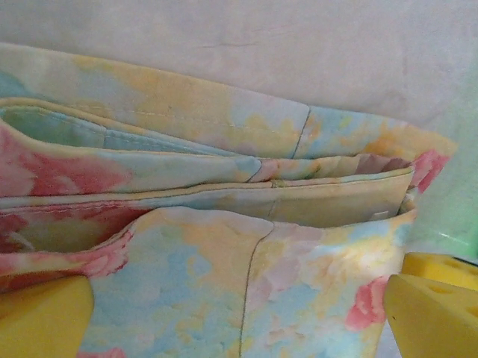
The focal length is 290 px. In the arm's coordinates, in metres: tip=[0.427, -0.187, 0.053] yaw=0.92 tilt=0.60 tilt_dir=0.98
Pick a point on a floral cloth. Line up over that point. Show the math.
Floral cloth: at (234, 220)
Where the gripper would land: (210, 262)
Offset right in the picture ≈ 0.009 m
Offset up in the picture ≈ 0.016 m
Picture right, in the arm's axes = (cos(yaw), sin(yaw)) = (cos(0.92), sin(0.92)) = (0.606, 0.796)
Picture up, in the arm's axes = (-sin(yaw), cos(yaw)) = (-0.796, 0.606)
Move = offset right * picture right + offset up * picture up = 0.009 * (0.606, 0.796) + 0.016 * (-0.796, 0.606) = (-0.007, 0.017) m
Goal = tip + move = (0.427, -0.187) + (-0.007, 0.017) = (0.420, -0.170) m
Length of the move = sqrt((-0.007)^2 + 0.017^2) = 0.018 m
Lined up before the move (within 0.02 m)? 0.018 < 0.02, so yes
